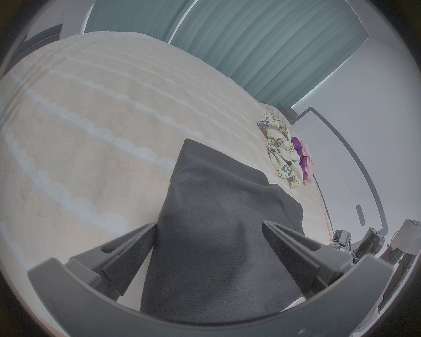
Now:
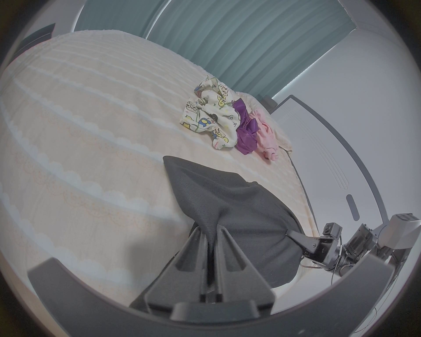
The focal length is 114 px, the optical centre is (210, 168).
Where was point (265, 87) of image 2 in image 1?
[285, 96]
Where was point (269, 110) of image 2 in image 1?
[290, 120]
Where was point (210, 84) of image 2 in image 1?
[277, 125]
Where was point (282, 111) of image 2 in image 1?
[303, 124]
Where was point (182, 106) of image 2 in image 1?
[267, 151]
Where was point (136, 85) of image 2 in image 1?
[238, 132]
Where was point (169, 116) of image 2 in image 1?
[270, 168]
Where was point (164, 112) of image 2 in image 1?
[267, 165]
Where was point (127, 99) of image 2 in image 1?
[249, 157]
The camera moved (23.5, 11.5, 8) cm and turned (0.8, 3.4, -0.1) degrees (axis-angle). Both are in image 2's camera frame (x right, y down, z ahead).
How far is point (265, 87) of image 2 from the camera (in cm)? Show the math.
In image 1: (285, 96)
Lens distortion: too large to triangulate
Depth by eye ≈ 126.3 cm
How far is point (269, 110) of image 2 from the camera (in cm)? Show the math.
In image 1: (290, 120)
Lens distortion: too large to triangulate
Depth by eye ≈ 120.9 cm
